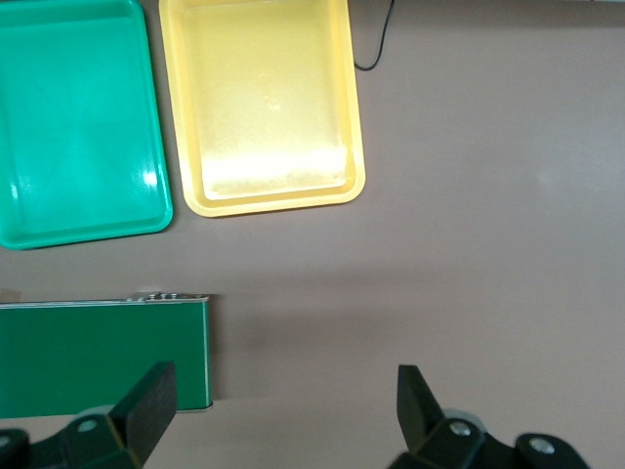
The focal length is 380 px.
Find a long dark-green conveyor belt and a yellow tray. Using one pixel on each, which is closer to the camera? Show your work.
Long dark-green conveyor belt: pixel (98, 356), depth ≈ 50.7 cm
Yellow tray: pixel (261, 108), depth ≈ 56.6 cm
Comparison: 50.7 < 56.6
Closer to the camera: long dark-green conveyor belt
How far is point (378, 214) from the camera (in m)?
0.588
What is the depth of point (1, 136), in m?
0.545
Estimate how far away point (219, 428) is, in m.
0.592
